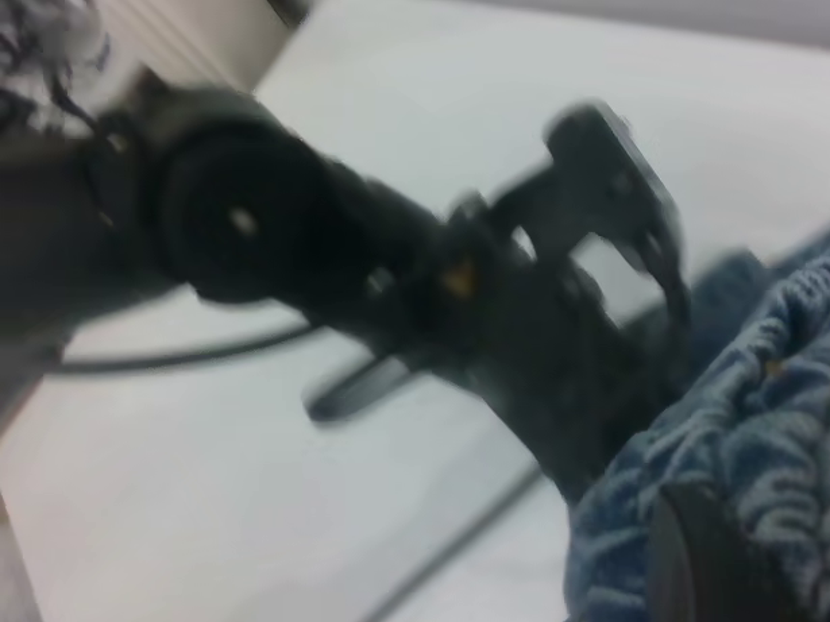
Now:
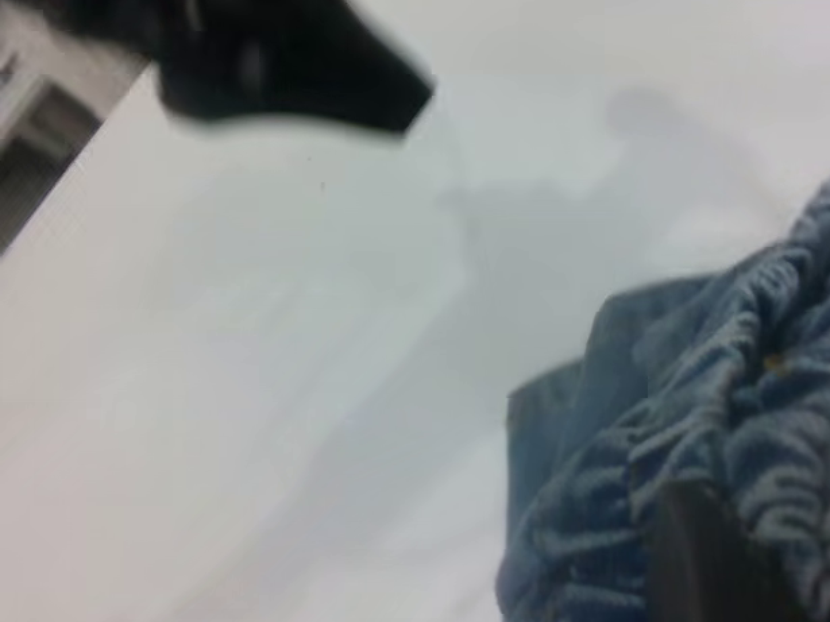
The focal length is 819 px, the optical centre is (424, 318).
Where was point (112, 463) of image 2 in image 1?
[265, 442]
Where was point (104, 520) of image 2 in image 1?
[262, 488]
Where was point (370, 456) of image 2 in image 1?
[493, 447]
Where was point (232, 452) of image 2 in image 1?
[373, 438]
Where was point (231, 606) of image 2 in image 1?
[381, 558]
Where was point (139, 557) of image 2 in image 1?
[297, 519]
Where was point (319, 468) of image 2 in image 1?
[449, 455]
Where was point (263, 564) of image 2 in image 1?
[406, 527]
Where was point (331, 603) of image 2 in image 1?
[466, 558]
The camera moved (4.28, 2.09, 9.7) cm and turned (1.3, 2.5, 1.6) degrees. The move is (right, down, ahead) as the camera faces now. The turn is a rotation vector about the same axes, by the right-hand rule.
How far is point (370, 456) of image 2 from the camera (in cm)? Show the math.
Match in image 1: (493, 447)
Lens distortion: small
Corrected for the turn = (493, 447) rotated by (-1.3, -2.5, -1.6) degrees = (461, 464)
Parallax in x = 461 - 370 = 91 px
Pixels from centre = 461 - 424 = 37 px
Depth = (focal length × move right - pixels from centre × move ahead) / parallax = (819 × 4.28 - 37 × 9.7) / 91 = (3505.32 - 358.9) / 91 = 3146.42 / 91 = 34.6 cm
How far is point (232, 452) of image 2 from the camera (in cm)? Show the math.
Match in image 1: (373, 438)
Lens distortion: small
Corrected for the turn = (373, 438) rotated by (-1.3, -2.5, -1.6) degrees = (340, 459)
Parallax in x = 340 - 232 = 108 px
Pixels from centre = 340 - 424 = -84 px
Depth = (focal length × move right - pixels from centre × move ahead) / parallax = (819 × 4.28 - (-84) × 9.7) / 108 = (3505.32 - (-814.8)) / 108 = 4320.12 / 108 = 40.0 cm
